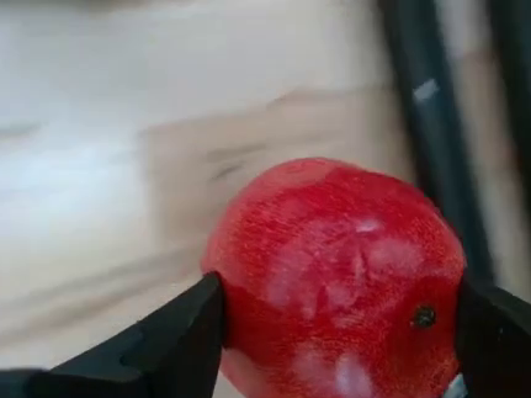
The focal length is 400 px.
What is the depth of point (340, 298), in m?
0.089
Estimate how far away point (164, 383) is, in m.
0.065
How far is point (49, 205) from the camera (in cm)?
15.0
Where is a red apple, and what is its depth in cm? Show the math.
Position in the image: (336, 256)
Edges: (224, 289), (456, 303)
Span in the image = √((456 - 224)² + (303 - 289)²) = 232 px
Actual span ≈ 5.6 cm
Depth = focal length × actual span / span in the image = 400 × 5.6 / 232 = 9.7 cm
